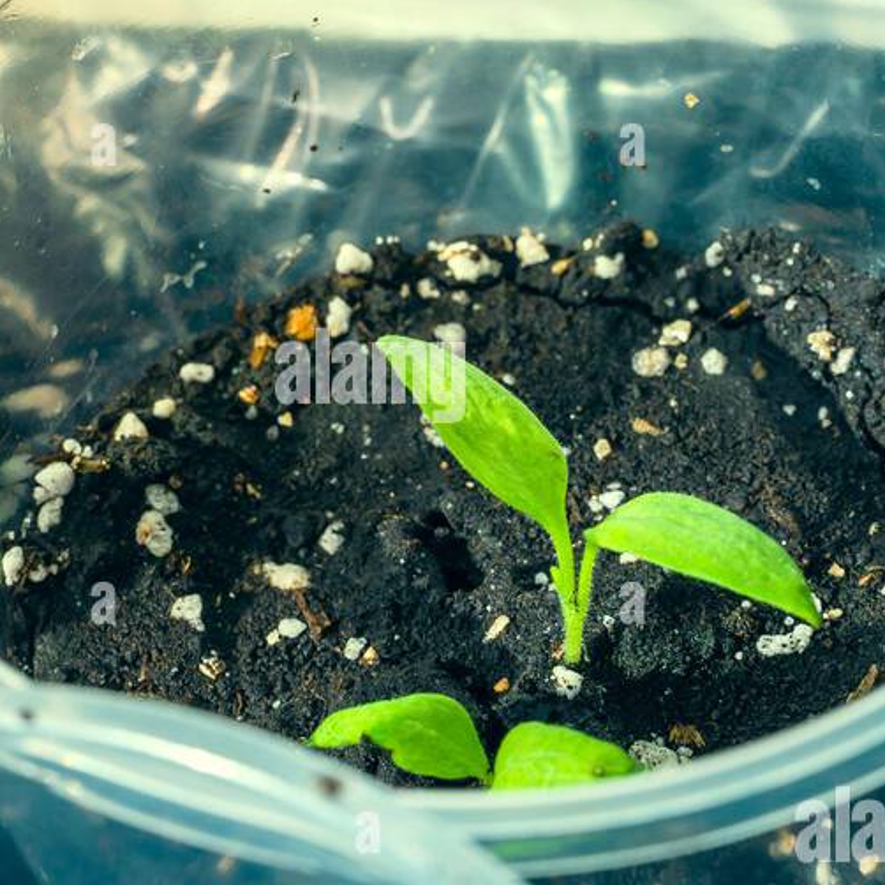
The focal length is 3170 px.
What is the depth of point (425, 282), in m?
0.247
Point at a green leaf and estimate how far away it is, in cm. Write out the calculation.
Location: (707, 550)
Endpoints: (609, 513), (813, 596)
Size in the image = sqrt((813 - 609)**2 + (596 - 513)**2) = 220 px
Real size ~ 1.4 cm
Distance from the camera = focal length * real size / size in the image = 3170 * 1.4 / 220 = 20.2 cm
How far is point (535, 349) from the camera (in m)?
0.241
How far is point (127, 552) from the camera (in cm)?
23.3
